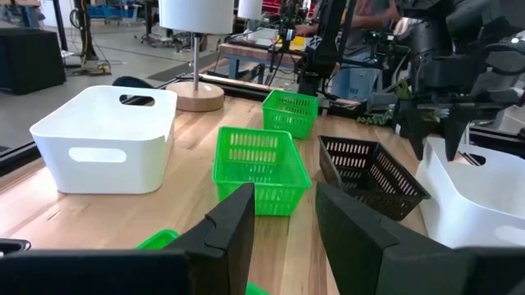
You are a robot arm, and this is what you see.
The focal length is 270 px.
Operator: To tow the black basket seen at column 362, row 169 toward the nearer side edge of the picture, do you pull it left?
Robot: no
Operator: In a horizontally flipped, selfie-style version of this photo, is the black basket seen at column 362, row 169 on the right or left?
Robot: left
